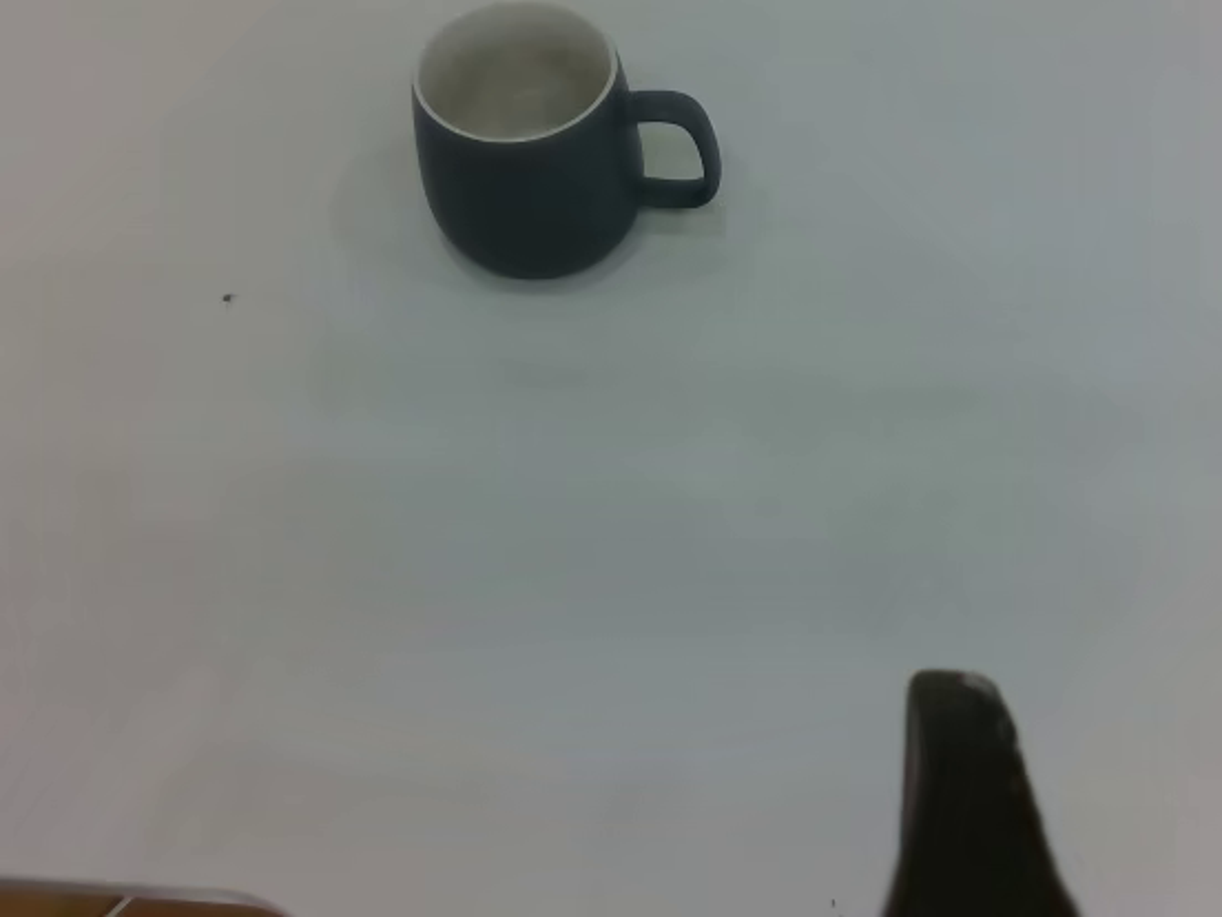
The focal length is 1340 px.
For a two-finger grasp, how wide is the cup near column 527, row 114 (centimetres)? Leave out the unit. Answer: 9.2
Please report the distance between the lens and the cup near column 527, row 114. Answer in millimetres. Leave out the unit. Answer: 569
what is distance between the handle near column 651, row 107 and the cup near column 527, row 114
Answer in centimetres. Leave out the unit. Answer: 5.6
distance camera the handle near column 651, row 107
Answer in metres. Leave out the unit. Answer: 0.551
